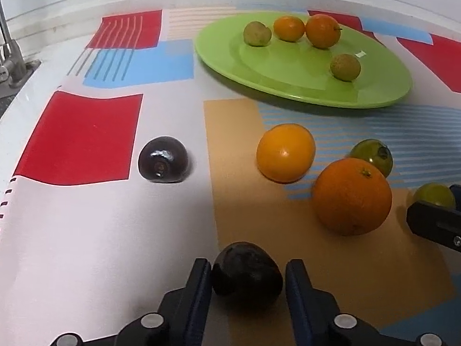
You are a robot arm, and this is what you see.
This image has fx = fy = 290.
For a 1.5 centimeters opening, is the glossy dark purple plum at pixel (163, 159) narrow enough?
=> No.
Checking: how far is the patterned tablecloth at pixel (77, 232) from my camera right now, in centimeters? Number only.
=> 13.5
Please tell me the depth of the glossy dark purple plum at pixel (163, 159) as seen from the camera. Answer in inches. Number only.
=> 5.8
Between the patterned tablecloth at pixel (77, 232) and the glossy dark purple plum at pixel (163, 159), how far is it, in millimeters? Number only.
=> 62
